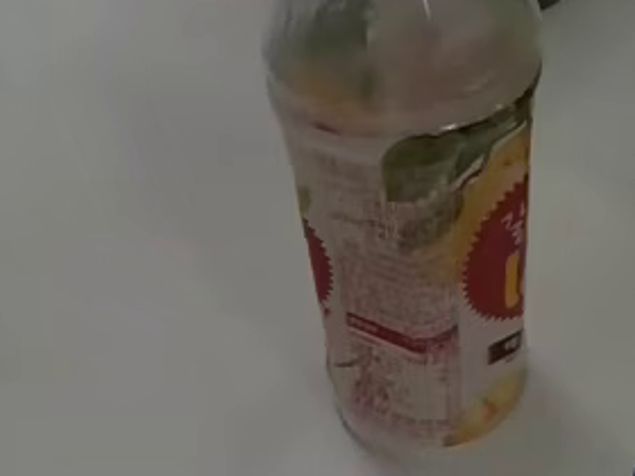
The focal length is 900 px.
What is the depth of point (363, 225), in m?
0.226
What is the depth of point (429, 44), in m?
0.195
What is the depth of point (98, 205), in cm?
42.1
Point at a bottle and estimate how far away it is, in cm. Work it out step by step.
Pixel: (409, 112)
Edges: (269, 90), (532, 103)
Size in pixels = sqrt((532 - 269)**2 + (103 - 90)**2) = 263 px
Actual size ~ 6.3 cm
Distance = focal length * actual size / size in pixels = 900 * 6.3 / 263 = 21.6 cm
